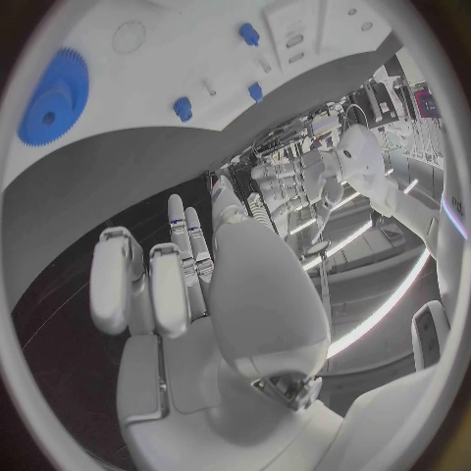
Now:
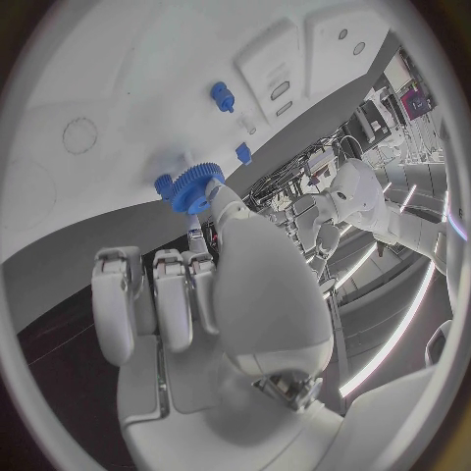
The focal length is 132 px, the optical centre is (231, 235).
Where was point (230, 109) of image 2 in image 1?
[255, 44]
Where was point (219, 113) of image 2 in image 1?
[243, 47]
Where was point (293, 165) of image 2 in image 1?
[298, 122]
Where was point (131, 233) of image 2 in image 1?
[140, 163]
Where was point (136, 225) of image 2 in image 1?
[146, 154]
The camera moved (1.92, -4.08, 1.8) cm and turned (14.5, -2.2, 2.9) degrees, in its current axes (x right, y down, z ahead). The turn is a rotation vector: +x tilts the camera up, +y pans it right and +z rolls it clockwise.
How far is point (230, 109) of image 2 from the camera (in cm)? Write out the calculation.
In image 1: (255, 44)
Lens distortion: too large to triangulate
Depth: about 8.2 cm
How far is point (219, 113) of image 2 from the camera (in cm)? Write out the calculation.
In image 1: (243, 47)
Lens distortion: too large to triangulate
Depth: about 10.5 cm
